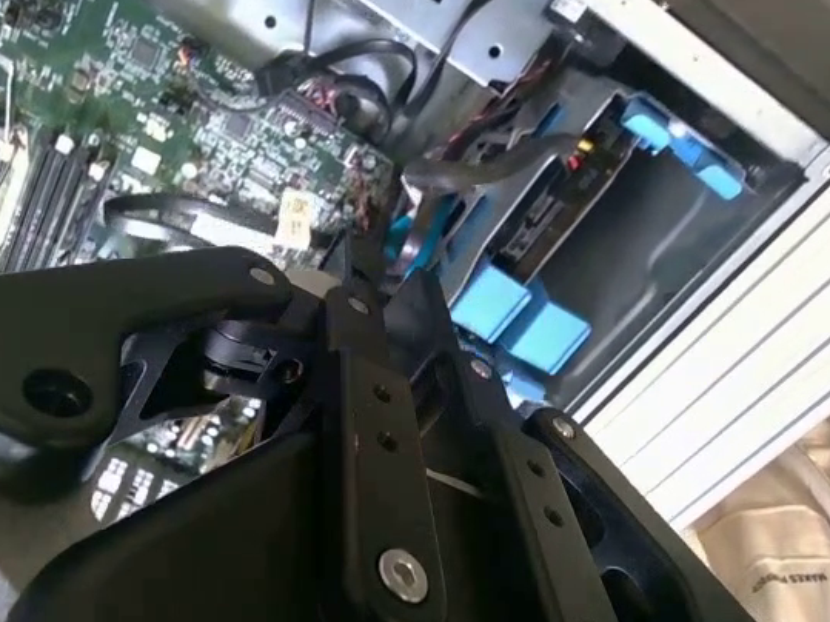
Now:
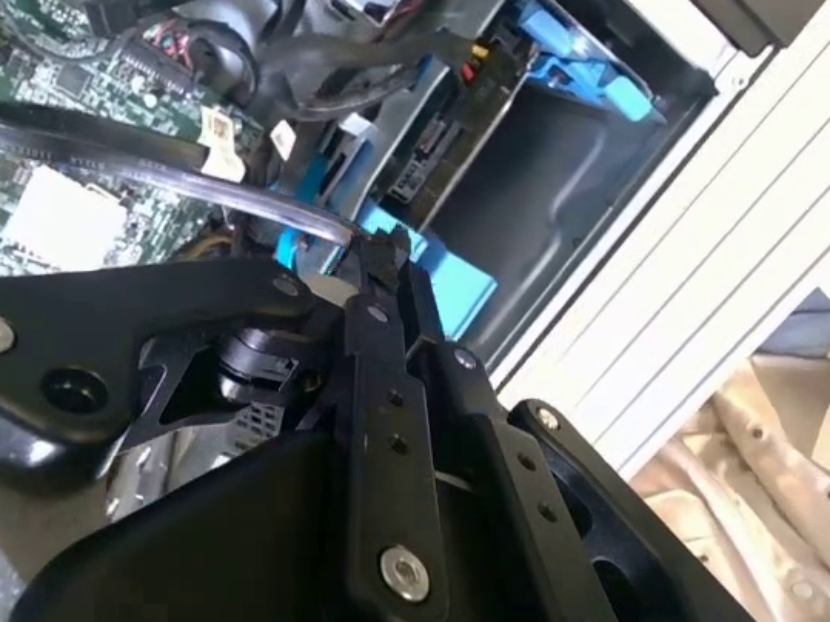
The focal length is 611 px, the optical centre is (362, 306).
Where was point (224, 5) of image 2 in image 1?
[366, 60]
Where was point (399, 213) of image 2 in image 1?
[509, 269]
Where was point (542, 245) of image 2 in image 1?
[636, 297]
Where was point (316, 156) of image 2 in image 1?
[440, 204]
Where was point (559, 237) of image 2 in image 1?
[653, 291]
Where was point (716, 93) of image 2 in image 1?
[806, 180]
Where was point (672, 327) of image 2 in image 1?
[787, 348]
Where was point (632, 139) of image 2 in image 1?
[728, 205]
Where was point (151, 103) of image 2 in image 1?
[300, 144]
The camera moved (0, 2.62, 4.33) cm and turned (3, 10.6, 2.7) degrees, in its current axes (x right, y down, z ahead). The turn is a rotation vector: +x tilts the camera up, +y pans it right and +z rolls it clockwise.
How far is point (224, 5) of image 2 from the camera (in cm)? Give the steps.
In image 1: (366, 60)
Lens distortion: small
Corrected for the turn = (366, 60) rotated by (-3, -10.6, -2.7) degrees = (242, 95)
Shift in y = 95 - 5 = 90 px
Pixels from centre = 95 - 306 = -211 px
Depth = (focal length * move down - pixels from centre * move ahead) / shift = (611 * 2.62 - (-211) * 4.33) / 90 = (1600.82 - (-913.63)) / 90 = 2514.45 / 90 = 27.9 cm
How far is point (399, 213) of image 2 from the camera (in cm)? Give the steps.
In image 1: (509, 269)
Lens distortion: small
Corrected for the turn = (509, 269) rotated by (-3, -10.6, -2.7) degrees = (392, 298)
Shift in y = 298 - 213 = 85 px
Pixels from centre = 298 - 306 = -8 px
Depth = (focal length * move down - pixels from centre * move ahead) / shift = (611 * 2.62 - (-8) * 4.33) / 85 = (1600.82 - (-34.64)) / 85 = 1635.46 / 85 = 19.2 cm
